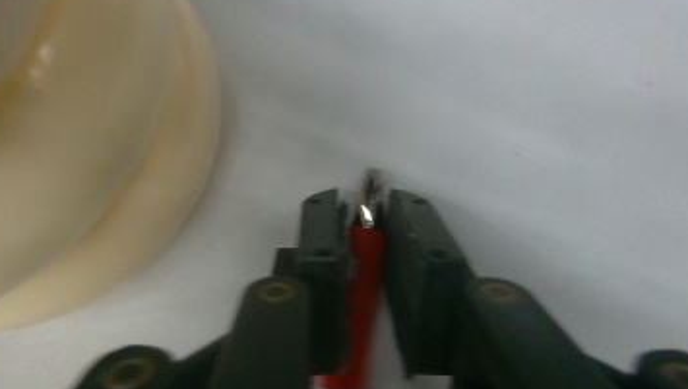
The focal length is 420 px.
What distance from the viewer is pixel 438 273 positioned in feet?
0.239

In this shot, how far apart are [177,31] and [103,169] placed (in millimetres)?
38

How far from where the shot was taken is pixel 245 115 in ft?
0.391

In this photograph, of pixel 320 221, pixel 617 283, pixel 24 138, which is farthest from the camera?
pixel 617 283

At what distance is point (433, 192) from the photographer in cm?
11.5

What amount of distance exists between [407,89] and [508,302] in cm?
7.2

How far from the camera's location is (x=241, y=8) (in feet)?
0.415

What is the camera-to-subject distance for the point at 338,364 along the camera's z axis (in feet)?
0.257

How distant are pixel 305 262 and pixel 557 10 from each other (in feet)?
0.362

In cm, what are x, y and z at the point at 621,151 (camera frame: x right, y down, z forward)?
(7.5, -1.2, 11.9)

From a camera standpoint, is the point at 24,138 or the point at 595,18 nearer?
the point at 24,138

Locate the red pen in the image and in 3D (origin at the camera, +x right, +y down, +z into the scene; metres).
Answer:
(365, 264), at (0.004, 0.015, 0.091)

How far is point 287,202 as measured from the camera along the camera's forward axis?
0.373 ft

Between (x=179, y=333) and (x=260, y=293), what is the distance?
0.052 meters

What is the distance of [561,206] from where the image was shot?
0.115 m

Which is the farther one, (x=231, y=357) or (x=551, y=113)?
(x=551, y=113)

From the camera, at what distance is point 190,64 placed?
0.092 m

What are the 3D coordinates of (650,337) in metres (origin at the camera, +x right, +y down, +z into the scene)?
(0.076, 0.036, 0.108)
